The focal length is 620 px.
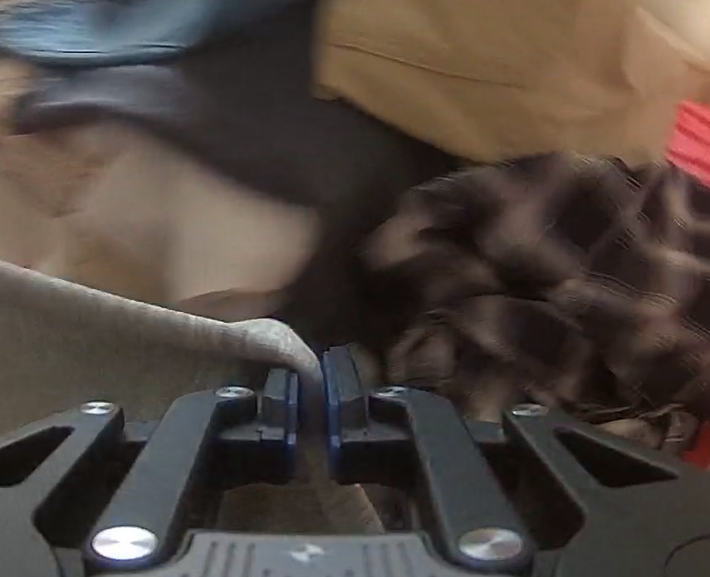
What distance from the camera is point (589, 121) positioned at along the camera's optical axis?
0.989 ft

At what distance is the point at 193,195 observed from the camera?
0.244m

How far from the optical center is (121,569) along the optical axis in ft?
0.174

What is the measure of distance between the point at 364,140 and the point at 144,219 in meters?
0.099

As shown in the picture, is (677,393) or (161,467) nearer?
(161,467)

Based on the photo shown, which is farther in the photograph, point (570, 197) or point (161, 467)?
point (570, 197)

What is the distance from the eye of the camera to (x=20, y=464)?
0.072m

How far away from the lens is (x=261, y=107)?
25.7 cm

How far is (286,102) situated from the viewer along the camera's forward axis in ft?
0.859

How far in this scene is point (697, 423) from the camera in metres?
0.285

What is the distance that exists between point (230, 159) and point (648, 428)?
0.741 feet

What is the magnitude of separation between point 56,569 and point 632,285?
11.29 inches

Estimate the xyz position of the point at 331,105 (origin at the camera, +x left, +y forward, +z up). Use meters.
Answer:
(0.010, 0.267, 0.081)

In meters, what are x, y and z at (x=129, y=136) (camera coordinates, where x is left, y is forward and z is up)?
(0.098, 0.253, 0.066)

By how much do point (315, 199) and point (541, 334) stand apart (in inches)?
4.65

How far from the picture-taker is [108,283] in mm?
256
